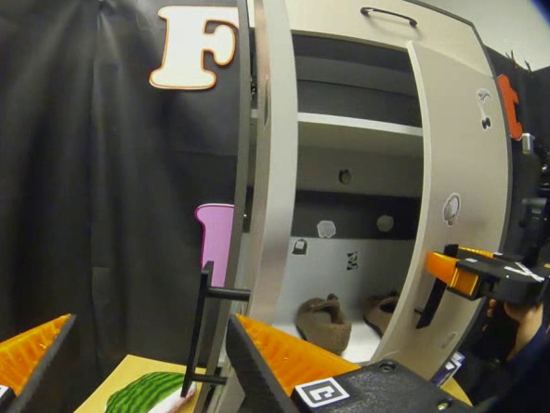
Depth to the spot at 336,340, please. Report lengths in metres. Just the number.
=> 0.502
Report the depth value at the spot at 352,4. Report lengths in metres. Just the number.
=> 0.406
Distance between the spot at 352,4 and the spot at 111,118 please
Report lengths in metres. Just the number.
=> 0.651
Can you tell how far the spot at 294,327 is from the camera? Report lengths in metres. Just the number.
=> 0.623
